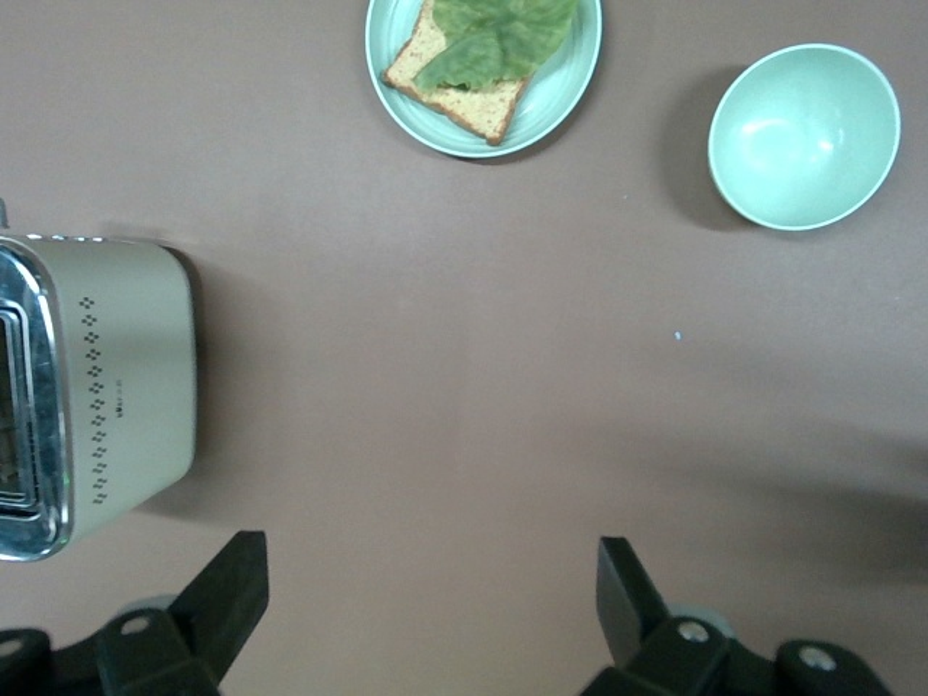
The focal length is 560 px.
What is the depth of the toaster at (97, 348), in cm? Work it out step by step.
Actual size ~ 23.9 cm
Endpoints: (97, 238), (97, 527)
Size in the image = 527 - 238 = 289 px
Distance = focal length * actual size / size in the image = 560 * 23.9 / 289 = 46.3 cm
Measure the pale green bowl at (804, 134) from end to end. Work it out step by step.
Actual size ~ 13.5 cm
Endpoints: (804, 45), (804, 229)
Size in the image = 229 - 45 = 184 px
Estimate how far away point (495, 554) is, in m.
0.565
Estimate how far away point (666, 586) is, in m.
0.545
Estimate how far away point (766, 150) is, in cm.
46.5
